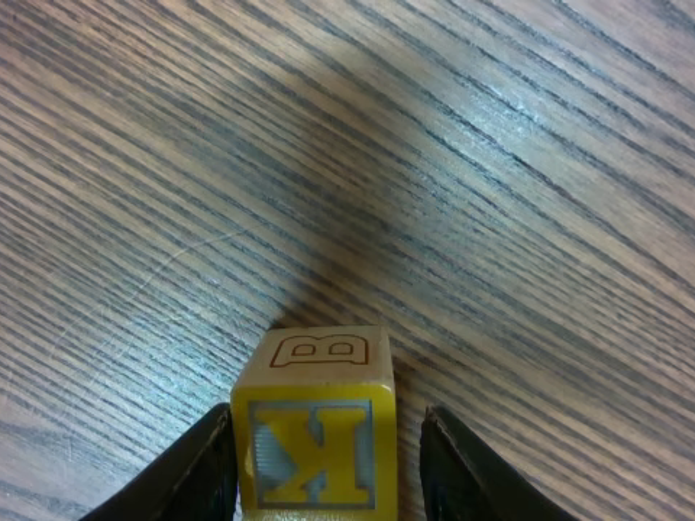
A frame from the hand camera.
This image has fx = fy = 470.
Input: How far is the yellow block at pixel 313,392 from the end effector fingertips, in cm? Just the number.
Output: 1.6
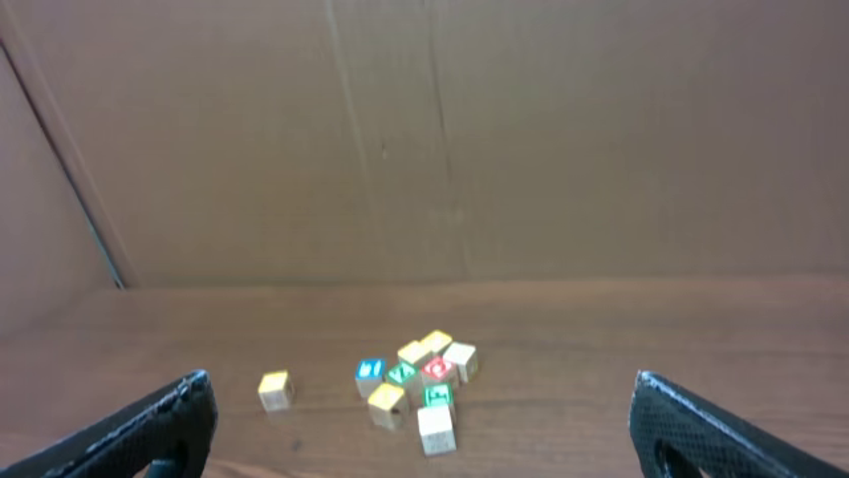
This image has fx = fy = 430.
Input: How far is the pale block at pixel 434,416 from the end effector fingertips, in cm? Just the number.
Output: 34.8
